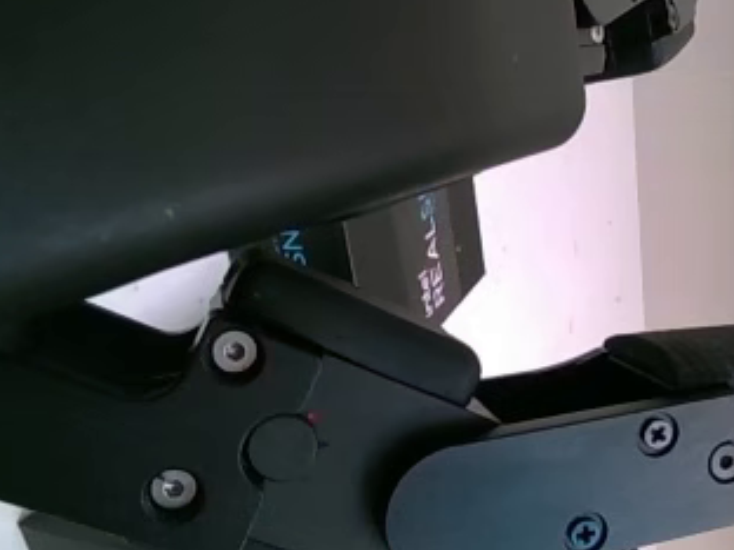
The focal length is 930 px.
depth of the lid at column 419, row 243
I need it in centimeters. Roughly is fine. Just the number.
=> 24
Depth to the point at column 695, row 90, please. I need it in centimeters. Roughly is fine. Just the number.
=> 50
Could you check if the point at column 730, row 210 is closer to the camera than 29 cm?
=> No.
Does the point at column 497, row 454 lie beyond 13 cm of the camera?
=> No.
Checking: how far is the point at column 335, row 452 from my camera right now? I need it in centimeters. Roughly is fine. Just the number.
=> 8
